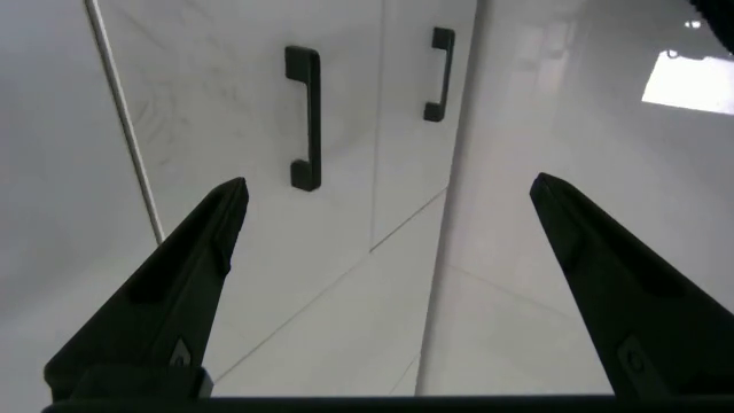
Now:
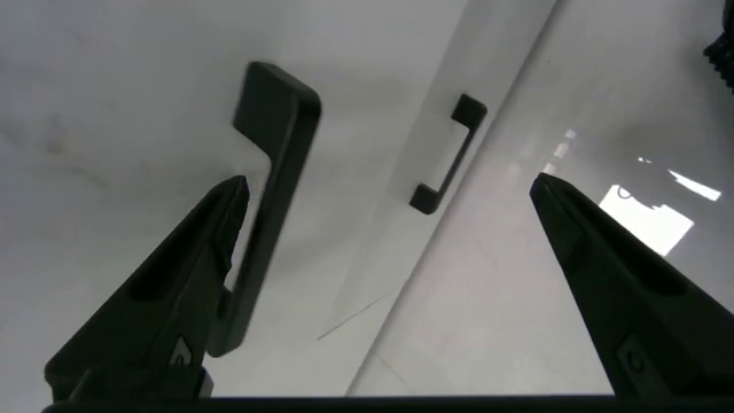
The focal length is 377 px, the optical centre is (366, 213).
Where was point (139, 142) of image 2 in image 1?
[278, 99]
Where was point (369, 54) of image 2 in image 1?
[361, 25]
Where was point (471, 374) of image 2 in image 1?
[524, 249]
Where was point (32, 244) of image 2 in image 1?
[254, 151]
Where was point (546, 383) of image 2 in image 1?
hidden
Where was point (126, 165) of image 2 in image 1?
[276, 110]
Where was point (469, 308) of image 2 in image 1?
[506, 196]
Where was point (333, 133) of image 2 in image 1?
[355, 76]
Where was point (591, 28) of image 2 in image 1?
out of view
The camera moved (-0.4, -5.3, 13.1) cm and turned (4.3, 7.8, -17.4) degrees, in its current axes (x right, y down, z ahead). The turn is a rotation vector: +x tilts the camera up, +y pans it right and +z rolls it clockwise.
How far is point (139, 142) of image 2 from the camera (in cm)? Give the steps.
Same point in image 1: (278, 99)
Lens distortion: small
With the camera's turn undone = (278, 99) rotated by (-4.3, -7.8, 17.4) degrees = (260, 96)
Shift in x = 260 − 139 = 121 px
Pixels from centre = 260 − 366 = -106 px
Depth = (focal length × move right − pixels from centre × move ahead) ÷ shift = (377 × (-0.4) − (-106) × 13.1) ÷ 121 = (-150.8 − (-1388.6)) ÷ 121 = 1237.8 ÷ 121 = 10.2 cm
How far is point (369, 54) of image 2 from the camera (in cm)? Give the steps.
Same point in image 1: (361, 25)
Lens distortion: small
With the camera's turn undone = (361, 25) rotated by (-4.3, -7.8, 17.4) degrees = (362, 58)
Shift in x = 362 − 369 = -7 px, too small to triangulate
Estimated depth ≈ 15.5 cm
